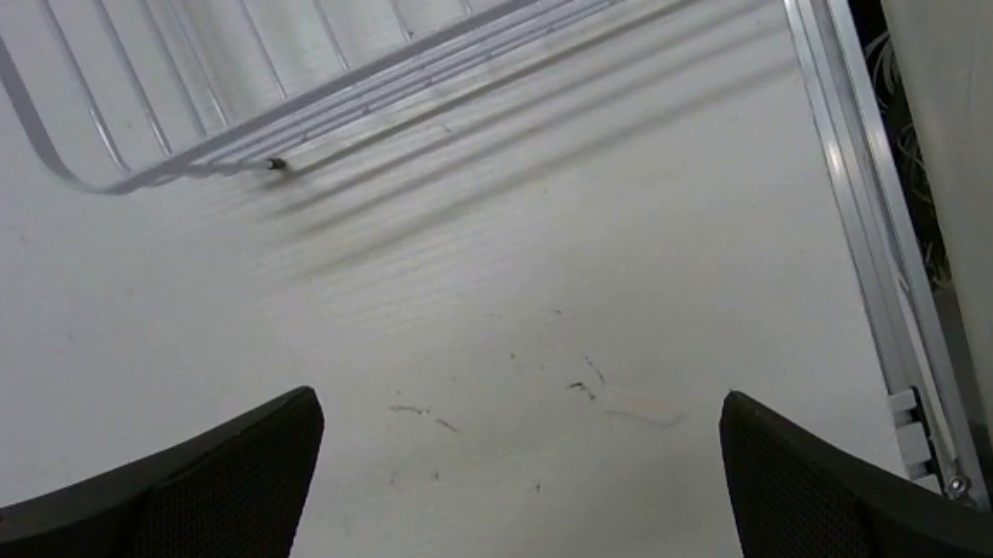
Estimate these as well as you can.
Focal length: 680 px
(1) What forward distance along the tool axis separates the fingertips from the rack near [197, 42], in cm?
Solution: Approximately 22.7 cm
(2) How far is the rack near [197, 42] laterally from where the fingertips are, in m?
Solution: Left: 0.164 m
